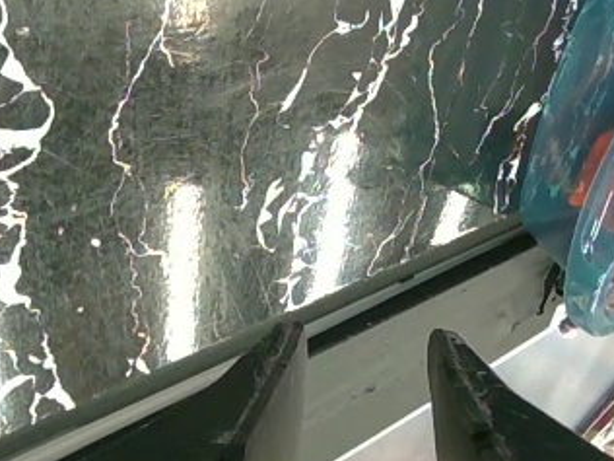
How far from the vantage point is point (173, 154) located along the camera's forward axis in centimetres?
27.3

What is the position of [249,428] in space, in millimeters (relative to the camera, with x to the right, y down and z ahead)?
(-7, 23, 90)

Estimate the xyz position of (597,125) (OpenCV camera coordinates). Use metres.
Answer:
(0.169, -0.061, 0.428)

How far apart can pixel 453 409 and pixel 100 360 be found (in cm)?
23.6

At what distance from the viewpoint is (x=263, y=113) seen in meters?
0.29

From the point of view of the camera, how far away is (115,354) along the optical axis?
31.6cm

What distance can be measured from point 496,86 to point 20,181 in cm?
23.7

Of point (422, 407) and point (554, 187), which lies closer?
point (554, 187)

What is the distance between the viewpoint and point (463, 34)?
1.105 ft

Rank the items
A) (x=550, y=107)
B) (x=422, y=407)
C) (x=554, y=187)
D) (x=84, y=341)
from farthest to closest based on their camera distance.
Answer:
(x=422, y=407) → (x=554, y=187) → (x=550, y=107) → (x=84, y=341)

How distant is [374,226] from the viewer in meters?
0.38

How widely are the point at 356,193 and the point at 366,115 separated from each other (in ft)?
0.14

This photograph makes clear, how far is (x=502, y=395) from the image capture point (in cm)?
10.2

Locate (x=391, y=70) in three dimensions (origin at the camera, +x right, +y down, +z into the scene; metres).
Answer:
(0.036, -0.068, 0.320)

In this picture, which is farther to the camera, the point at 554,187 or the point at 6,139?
the point at 554,187

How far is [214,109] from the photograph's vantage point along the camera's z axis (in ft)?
0.90

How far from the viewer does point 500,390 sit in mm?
101

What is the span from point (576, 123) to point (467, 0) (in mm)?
137

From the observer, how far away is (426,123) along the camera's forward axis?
36.0cm

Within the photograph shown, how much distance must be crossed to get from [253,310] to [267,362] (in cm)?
24.1

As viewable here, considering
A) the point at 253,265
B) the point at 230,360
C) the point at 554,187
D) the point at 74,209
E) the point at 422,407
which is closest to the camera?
the point at 74,209

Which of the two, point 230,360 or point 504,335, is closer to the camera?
point 230,360

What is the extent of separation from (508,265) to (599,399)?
531 mm
